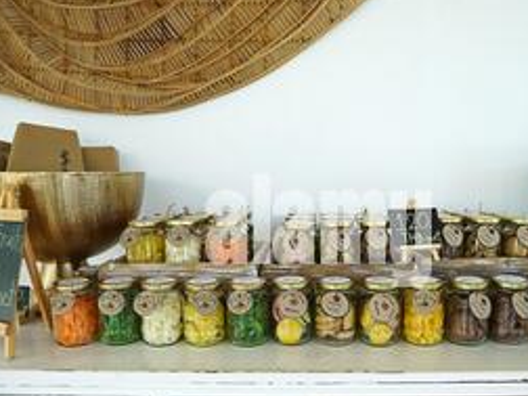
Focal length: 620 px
1. distance from camera to the jar filled with dried fruit located at column 204, row 313 in millimeters? Reply in plain English.
Roughly 965 mm.
2. Looking at this photo, what's the depth of the glass jar with lid located at column 160, row 311 in millimeters? Reply in plain English.
974 mm, roughly.
3. Compared with the surface at column 296, row 101, is the surface at column 451, row 382 closer to the camera? (yes/no)
Yes.
